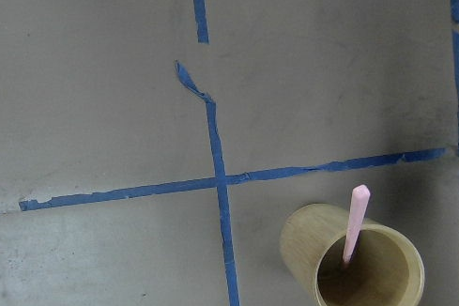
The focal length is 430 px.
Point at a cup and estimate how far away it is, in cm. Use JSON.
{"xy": [367, 298], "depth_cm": 36.3}
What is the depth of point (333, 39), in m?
0.409
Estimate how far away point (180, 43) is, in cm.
41.6
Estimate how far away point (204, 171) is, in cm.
43.3
